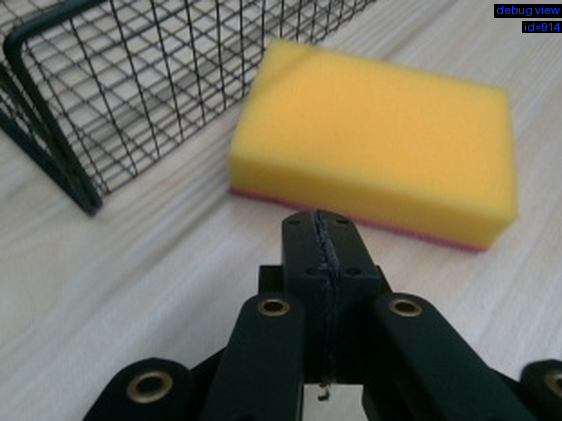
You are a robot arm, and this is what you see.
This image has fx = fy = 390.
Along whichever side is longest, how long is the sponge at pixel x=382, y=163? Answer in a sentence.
In the real world, the longest dimension of the sponge at pixel x=382, y=163 is about 108 mm.
